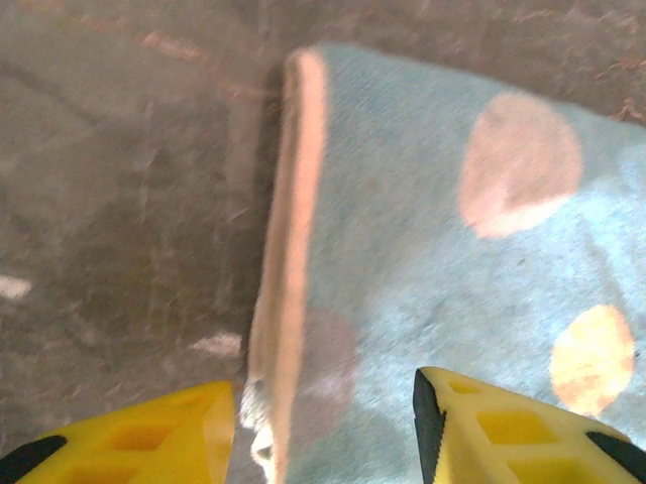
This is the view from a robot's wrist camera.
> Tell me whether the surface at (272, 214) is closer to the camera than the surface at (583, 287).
Yes.
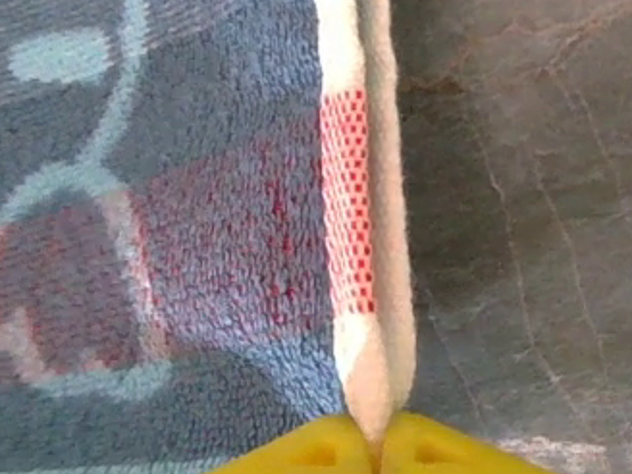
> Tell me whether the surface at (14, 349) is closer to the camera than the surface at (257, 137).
No.
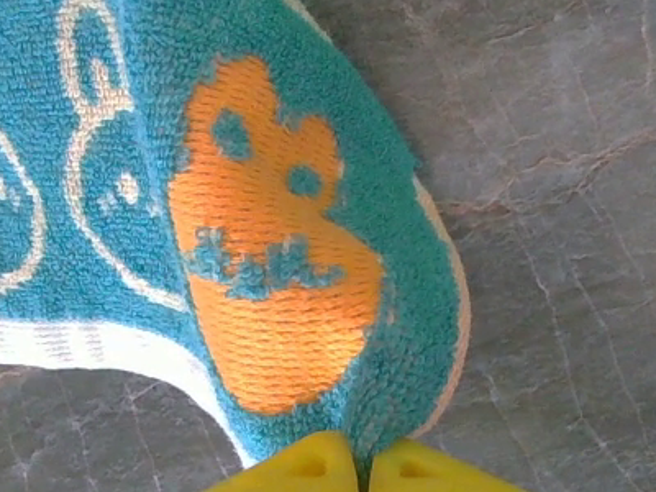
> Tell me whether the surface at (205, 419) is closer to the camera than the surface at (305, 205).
No.
